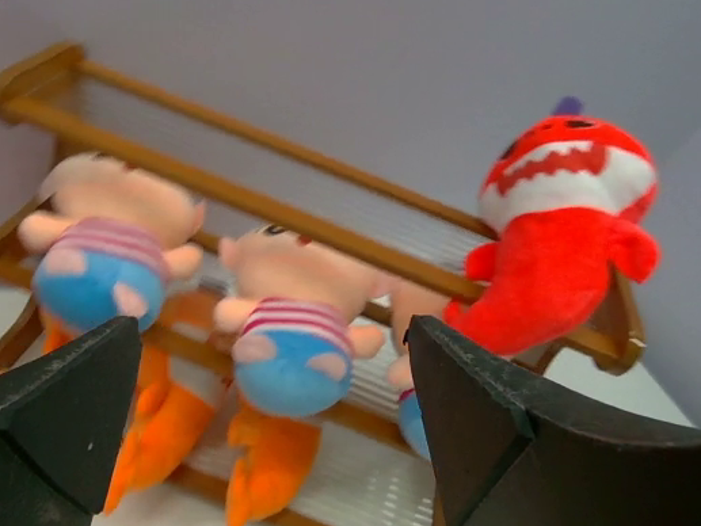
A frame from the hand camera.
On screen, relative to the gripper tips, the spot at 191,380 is lower.
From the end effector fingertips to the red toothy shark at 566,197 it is 27.3 centimeters.
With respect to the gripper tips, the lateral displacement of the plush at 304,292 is 1.4 centimeters right.
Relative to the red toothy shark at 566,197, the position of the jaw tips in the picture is lower.
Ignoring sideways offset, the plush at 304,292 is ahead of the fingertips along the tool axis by 16.1 centimeters.
